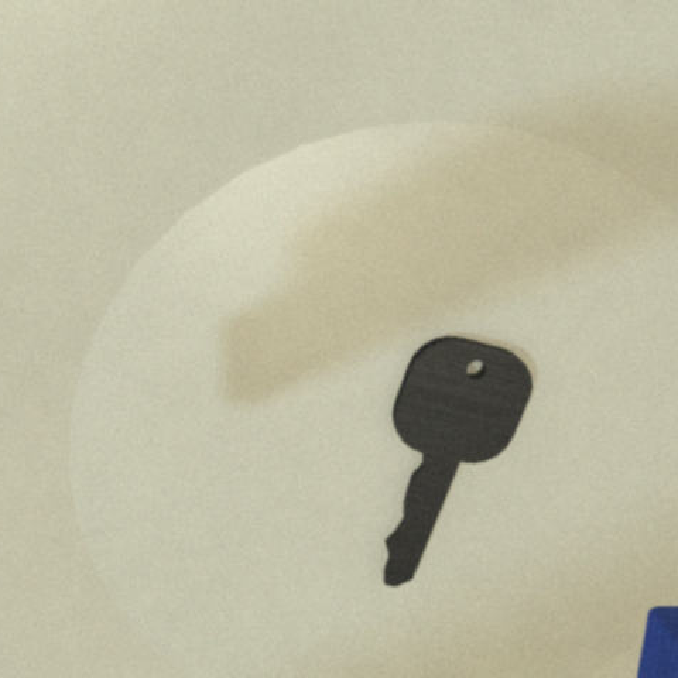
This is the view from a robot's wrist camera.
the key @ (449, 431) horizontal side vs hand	right
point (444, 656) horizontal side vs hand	right
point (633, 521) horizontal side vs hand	right
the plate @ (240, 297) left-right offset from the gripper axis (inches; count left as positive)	+0.3
